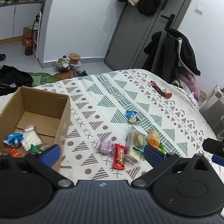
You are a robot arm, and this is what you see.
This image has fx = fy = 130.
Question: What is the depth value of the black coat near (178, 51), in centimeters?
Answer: 77.4

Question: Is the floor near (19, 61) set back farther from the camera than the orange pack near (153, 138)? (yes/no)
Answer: Yes.

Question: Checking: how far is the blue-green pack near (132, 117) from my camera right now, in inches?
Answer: 18.0

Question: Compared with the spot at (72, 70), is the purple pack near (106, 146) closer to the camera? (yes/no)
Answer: Yes.

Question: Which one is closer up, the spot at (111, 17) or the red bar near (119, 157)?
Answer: red bar near (119, 157)

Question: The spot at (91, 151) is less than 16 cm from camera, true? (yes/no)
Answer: No.

